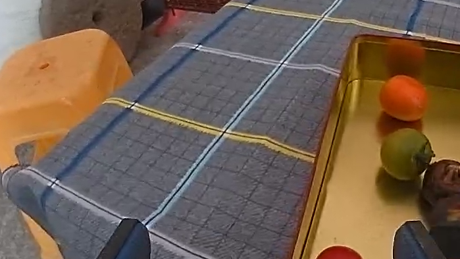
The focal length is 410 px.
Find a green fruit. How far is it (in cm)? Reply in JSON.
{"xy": [407, 153], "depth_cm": 25.9}
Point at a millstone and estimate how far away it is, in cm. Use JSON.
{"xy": [89, 8], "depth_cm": 144.6}
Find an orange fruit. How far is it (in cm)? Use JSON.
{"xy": [403, 97], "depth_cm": 30.5}
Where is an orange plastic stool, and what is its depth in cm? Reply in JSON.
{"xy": [50, 99], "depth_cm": 68.1}
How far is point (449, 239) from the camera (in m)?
0.161
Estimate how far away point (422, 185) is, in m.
0.259
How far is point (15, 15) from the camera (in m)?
1.268
